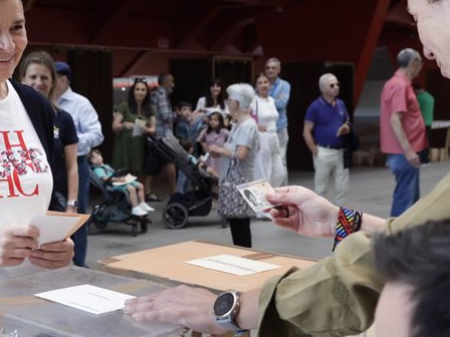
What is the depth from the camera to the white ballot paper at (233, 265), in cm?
189.6
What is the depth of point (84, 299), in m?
1.368
